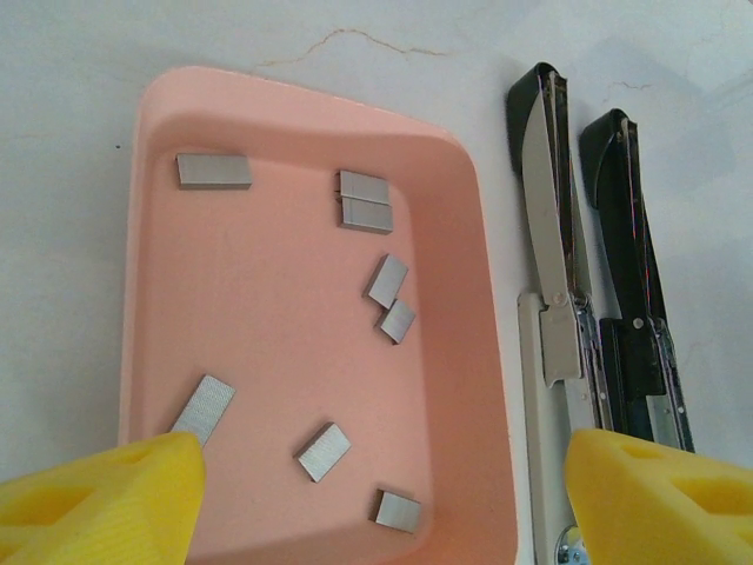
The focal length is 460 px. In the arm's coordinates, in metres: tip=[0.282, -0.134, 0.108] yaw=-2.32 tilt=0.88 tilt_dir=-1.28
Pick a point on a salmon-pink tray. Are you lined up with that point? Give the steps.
Salmon-pink tray: at (494, 353)
Spot straight below the gripper: (254, 437)
Offset right in the picture ≈ 0.081 m
Offset up in the picture ≈ 0.030 m
Picture right, in the arm's axes = (cos(yaw), sin(yaw)) = (cos(-2.32), sin(-2.32)) = (-0.681, -0.732)
Picture up, in the arm's axes = (-sin(yaw), cos(yaw)) = (0.732, -0.681)
Move = offset right × picture right + offset up × picture up = 0.081 × (-0.681, -0.732) + 0.030 × (0.732, -0.681) = (-0.033, -0.080) m
Target = tip + move = (0.282, -0.134) + (-0.033, -0.080) = (0.249, -0.214) m
Distance to move = √((-0.033)² + (-0.080)²) = 0.087 m
Lined up (within 0.02 m)? 0.087 ≥ 0.02, so no
